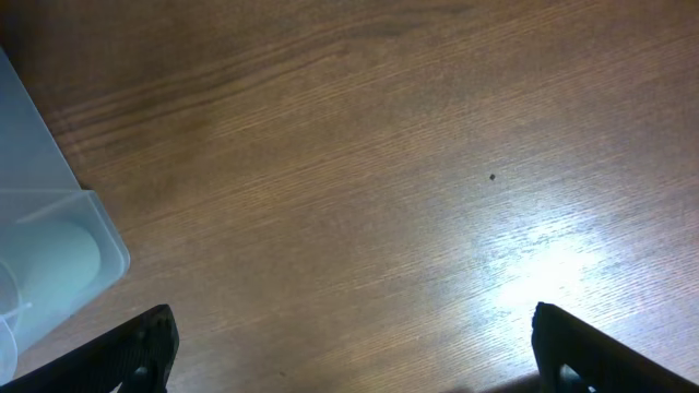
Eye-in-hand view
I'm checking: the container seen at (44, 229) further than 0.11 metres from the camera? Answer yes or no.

Yes.

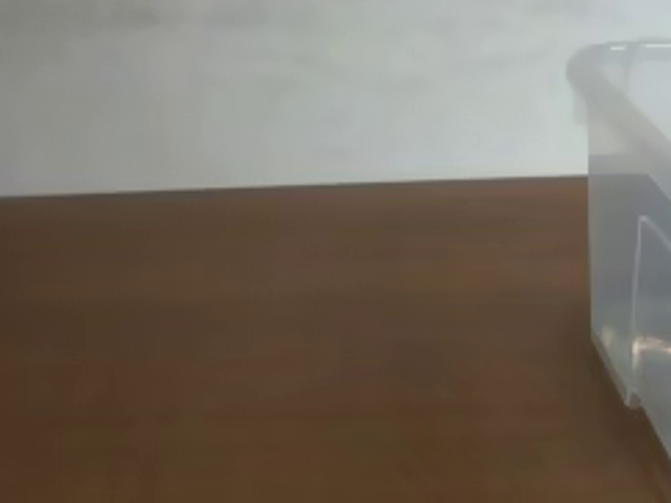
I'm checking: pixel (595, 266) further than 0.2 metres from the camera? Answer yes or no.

Yes.

